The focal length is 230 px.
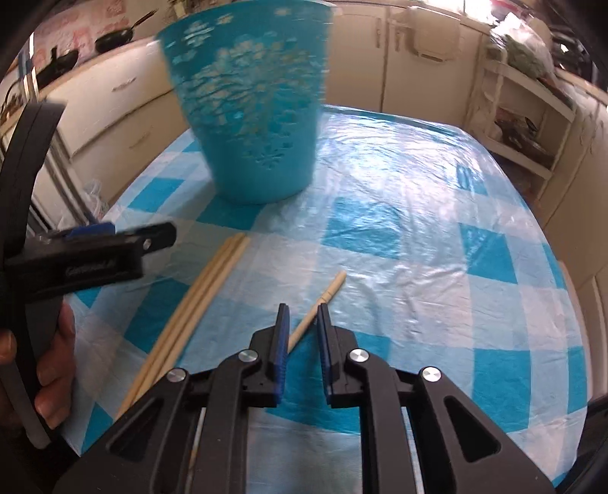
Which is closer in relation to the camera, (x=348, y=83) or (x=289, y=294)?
(x=289, y=294)

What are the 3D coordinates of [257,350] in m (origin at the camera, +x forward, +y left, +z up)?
(0.086, 0.018, -0.038)

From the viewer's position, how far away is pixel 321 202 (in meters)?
0.189

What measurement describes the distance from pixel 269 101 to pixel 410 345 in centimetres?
16.6

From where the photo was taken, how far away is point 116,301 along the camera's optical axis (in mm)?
135

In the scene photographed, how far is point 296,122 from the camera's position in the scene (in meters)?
0.142

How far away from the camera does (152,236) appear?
0.120 meters

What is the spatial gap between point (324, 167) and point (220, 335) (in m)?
0.180

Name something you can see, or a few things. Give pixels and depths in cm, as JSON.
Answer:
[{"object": "single chopstick", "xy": [329, 290], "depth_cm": 13.7}, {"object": "teal basket", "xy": [250, 113], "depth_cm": 12.4}, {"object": "table", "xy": [418, 266], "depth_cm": 14.6}]

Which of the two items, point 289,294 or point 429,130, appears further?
point 429,130

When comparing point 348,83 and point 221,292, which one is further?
point 348,83

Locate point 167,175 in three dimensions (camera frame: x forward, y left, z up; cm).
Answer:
(23.4, 16.3, 9.5)

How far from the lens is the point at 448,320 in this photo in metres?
0.119

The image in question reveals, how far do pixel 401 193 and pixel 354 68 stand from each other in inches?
34.28

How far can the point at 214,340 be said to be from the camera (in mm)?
121

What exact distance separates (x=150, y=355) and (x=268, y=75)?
0.181 meters

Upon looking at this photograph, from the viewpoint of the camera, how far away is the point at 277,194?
18.6cm

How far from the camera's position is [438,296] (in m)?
0.130
